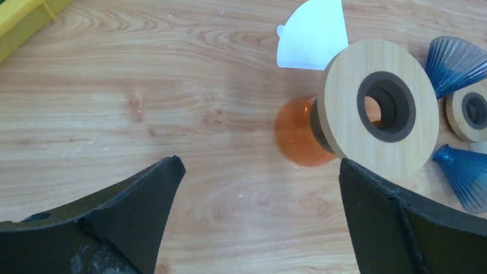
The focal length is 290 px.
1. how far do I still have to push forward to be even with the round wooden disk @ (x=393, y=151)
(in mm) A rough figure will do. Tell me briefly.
Looks like 52 mm.
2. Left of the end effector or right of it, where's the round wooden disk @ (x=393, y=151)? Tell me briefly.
Easy: right.
